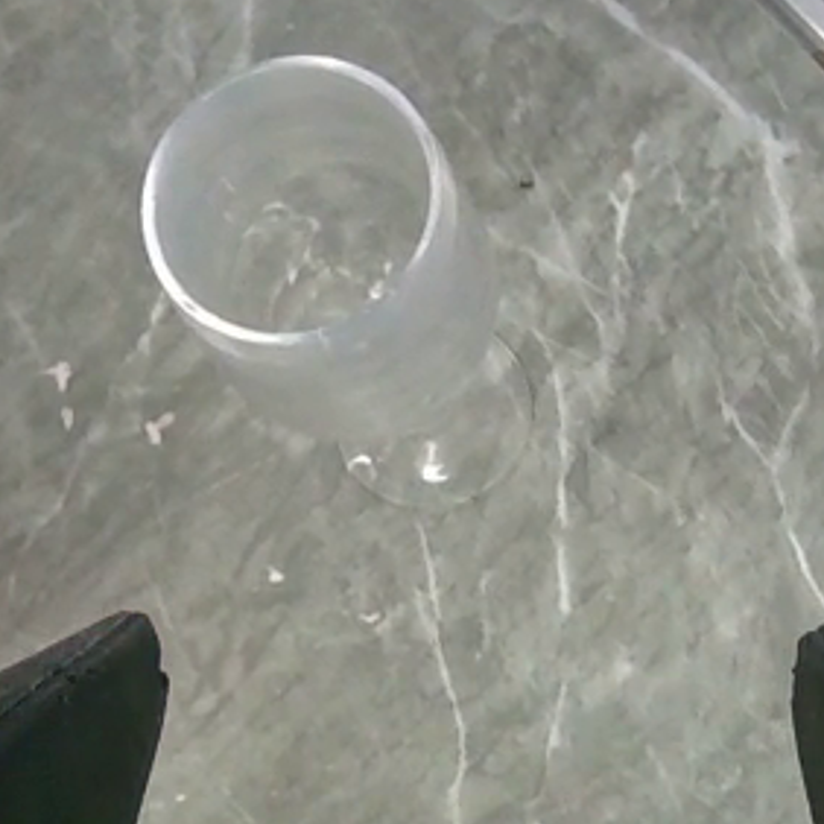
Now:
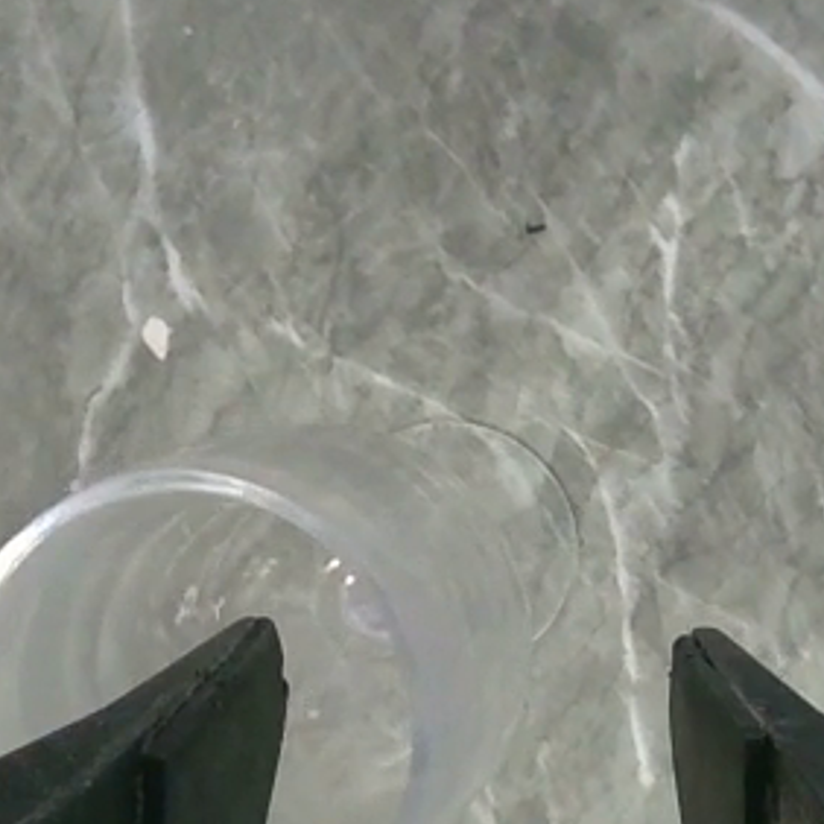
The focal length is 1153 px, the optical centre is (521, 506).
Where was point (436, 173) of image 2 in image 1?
[458, 140]
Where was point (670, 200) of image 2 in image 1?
[627, 174]
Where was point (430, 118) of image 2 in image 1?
[459, 102]
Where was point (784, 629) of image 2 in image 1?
[684, 495]
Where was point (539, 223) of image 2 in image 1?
[529, 181]
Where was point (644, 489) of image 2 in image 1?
[586, 379]
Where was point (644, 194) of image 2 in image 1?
[608, 168]
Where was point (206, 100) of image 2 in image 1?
hidden
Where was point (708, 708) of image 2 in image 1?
on the gripper
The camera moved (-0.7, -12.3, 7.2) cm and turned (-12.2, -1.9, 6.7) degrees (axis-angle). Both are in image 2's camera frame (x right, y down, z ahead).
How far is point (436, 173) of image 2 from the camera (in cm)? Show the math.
Match in image 1: (458, 140)
Lens distortion: small
With the camera's turn undone = (458, 140) rotated by (12.2, 1.9, -6.7) degrees = (431, -144)
Parallax in y = -144 - 173 = -317 px
Pixels from centre = -144 - 506 = -650 px
Depth = (focal length * move down - pixels from centre * move ahead) / parallax = (1153 * (-12.3) - (-650) * 7.2) / (-317) = (-14181.9 - (-4680)) / (-317) = -9501.9 / (-317) = 30.0 cm
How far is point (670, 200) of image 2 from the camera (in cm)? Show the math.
Match in image 1: (627, 174)
Lens distortion: small
With the camera's turn undone = (627, 174) rotated by (12.2, 1.9, -6.7) degrees = (619, -129)
Parallax in y = -129 - 200 = -329 px
Pixels from centre = -129 - 506 = -635 px
Depth = (focal length * move down - pixels from centre * move ahead) / parallax = (1153 * (-12.3) - (-635) * 7.2) / (-329) = (-14181.9 - (-4572)) / (-329) = -9609.9 / (-329) = 29.2 cm
